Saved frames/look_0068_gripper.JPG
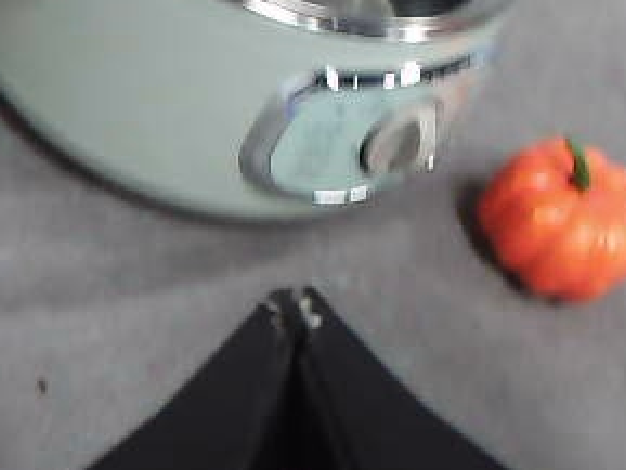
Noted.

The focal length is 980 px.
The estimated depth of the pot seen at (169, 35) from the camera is 0.352m.
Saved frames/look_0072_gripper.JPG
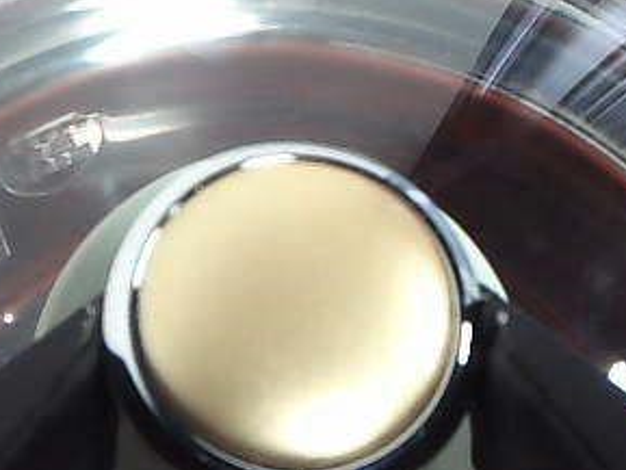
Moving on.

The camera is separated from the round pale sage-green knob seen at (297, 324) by 0.111m.
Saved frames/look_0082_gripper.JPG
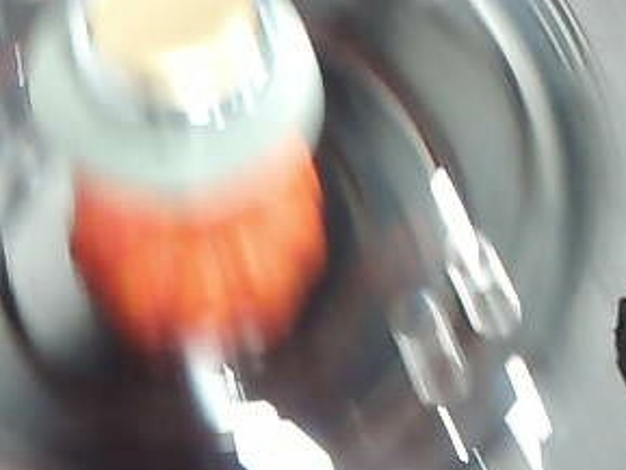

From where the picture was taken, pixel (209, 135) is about 0.242m away.
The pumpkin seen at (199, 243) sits 0.269m from the camera.
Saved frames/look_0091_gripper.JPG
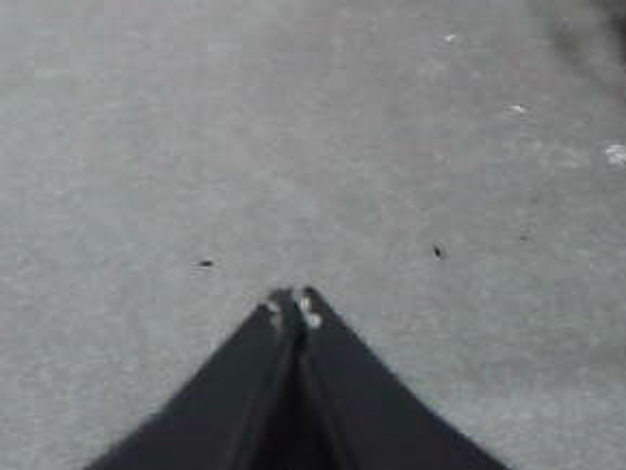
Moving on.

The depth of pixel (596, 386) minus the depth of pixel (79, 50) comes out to -0.135m.
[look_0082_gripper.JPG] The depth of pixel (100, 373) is 0.327m.
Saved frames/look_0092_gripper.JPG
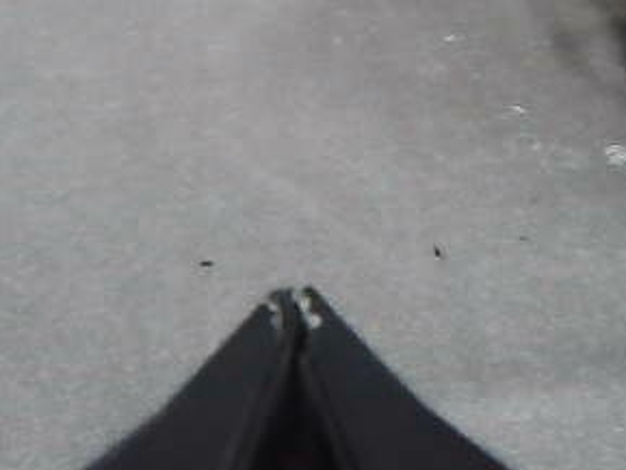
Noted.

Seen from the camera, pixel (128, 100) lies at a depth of 0.378m.
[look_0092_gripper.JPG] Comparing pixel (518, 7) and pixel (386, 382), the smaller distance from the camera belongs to pixel (386, 382).
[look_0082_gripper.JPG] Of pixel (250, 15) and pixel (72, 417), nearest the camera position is pixel (250, 15).
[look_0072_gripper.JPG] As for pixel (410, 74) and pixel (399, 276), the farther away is pixel (410, 74).
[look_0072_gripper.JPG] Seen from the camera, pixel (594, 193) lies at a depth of 0.198m.
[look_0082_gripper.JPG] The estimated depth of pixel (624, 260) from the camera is 0.421m.
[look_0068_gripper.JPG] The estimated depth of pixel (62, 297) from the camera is 0.401m.
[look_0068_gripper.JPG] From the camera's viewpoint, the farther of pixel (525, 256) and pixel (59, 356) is pixel (525, 256).
